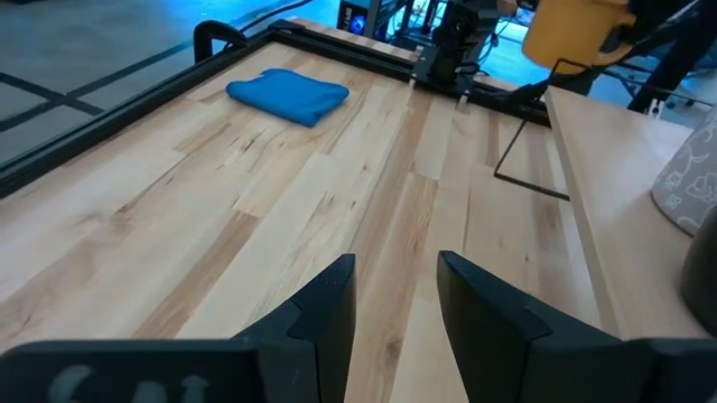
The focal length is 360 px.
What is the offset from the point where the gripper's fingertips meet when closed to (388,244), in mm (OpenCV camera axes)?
(19, 25, 294)

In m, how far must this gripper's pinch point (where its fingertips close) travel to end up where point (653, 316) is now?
0.186

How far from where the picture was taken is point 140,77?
210.2 centimetres

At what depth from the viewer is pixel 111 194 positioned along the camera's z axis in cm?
37.5

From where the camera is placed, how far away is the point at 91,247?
1.067ft

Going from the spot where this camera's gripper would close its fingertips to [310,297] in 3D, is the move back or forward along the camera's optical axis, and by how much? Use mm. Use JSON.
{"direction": "back", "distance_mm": 34}

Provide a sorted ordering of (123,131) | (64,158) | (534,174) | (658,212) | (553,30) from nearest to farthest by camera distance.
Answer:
(658,212) → (64,158) → (123,131) → (553,30) → (534,174)

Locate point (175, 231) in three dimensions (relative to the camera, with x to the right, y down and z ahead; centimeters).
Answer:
(-18.6, 2.6, 35.9)

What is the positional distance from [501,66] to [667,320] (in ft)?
11.063

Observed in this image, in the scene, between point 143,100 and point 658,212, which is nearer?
point 658,212

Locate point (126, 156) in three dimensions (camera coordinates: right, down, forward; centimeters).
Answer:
(-27.6, -5.8, 42.1)

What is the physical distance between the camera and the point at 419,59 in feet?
2.517

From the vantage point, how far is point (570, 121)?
15.06 inches

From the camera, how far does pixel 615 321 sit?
195 mm

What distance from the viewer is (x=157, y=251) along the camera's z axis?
1.107 feet

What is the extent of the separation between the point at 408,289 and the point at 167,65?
248.9 centimetres

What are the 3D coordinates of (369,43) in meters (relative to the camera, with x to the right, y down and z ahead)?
(0.016, -0.373, 0.833)

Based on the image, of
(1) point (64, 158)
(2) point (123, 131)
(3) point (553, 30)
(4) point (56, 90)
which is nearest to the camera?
(1) point (64, 158)

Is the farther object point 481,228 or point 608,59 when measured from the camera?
point 608,59

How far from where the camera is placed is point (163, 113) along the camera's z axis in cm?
49.5

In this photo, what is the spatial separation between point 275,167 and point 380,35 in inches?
87.65

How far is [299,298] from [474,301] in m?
0.037

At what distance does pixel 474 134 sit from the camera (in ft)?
2.090

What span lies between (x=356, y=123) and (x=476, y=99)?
0.974 feet

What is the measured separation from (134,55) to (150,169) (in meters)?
2.399

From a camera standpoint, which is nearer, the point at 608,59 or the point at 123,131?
the point at 123,131

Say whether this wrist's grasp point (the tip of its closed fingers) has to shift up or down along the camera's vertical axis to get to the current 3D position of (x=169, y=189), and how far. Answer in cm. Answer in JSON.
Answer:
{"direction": "up", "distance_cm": 3.6}
